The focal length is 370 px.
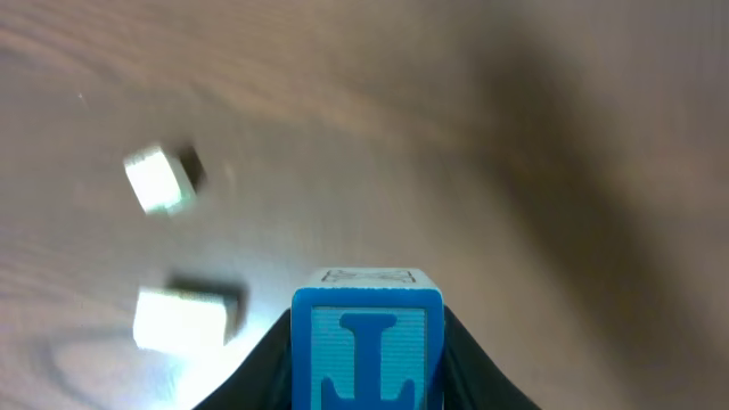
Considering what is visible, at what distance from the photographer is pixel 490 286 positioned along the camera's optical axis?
0.965ft

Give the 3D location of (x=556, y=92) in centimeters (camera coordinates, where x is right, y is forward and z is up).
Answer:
(16.9, 31.7, 9.5)

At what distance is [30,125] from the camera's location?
0.969 ft

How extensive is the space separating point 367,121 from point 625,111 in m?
0.225

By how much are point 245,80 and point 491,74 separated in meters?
0.209

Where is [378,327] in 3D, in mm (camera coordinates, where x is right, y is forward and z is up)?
(4, 74, -25)

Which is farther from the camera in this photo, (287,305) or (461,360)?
(287,305)

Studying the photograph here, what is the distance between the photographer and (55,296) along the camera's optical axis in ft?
0.921

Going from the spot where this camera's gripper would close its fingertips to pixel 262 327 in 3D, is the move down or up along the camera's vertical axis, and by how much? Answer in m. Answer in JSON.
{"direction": "down", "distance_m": 0.061}

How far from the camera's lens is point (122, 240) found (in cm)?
28.8

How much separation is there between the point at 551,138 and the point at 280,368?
31.1 cm

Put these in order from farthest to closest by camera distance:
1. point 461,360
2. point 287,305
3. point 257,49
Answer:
1. point 257,49
2. point 287,305
3. point 461,360

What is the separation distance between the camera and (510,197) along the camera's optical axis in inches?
11.96

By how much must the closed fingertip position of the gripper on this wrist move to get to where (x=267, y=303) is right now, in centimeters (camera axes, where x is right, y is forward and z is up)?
(-7.3, 19.1, -4.3)

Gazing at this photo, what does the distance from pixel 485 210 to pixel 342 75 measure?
0.536 ft

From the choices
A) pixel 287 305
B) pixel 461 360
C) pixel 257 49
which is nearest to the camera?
pixel 461 360

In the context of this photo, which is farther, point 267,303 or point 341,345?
point 267,303

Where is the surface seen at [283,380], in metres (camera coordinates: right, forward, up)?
(-0.015, 0.072, -0.035)

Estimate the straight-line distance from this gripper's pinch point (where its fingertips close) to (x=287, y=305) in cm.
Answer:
20.4

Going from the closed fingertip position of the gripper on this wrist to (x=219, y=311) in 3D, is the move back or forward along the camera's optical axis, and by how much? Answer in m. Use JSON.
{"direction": "forward", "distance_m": 0.161}

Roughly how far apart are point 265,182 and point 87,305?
0.542ft

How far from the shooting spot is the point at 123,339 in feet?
0.915

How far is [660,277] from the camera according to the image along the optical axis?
11.82 inches

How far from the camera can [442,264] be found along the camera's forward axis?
0.295 meters

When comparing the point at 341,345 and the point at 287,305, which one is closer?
the point at 341,345

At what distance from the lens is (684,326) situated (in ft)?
0.971

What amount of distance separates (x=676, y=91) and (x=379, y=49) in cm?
26.3
